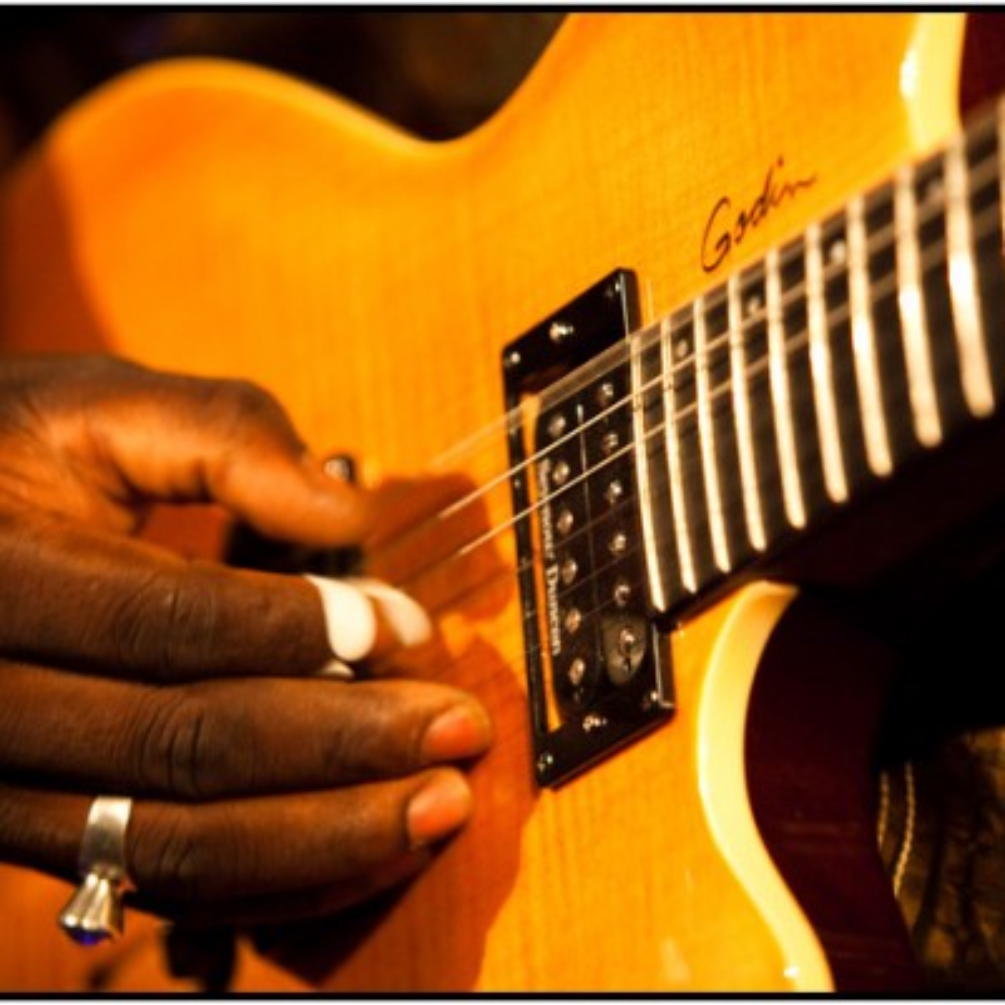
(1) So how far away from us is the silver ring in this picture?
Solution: 0.440 m
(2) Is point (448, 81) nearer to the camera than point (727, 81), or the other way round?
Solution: Point (727, 81)
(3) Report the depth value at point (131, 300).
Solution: 0.608 m
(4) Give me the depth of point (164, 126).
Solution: 0.606 m
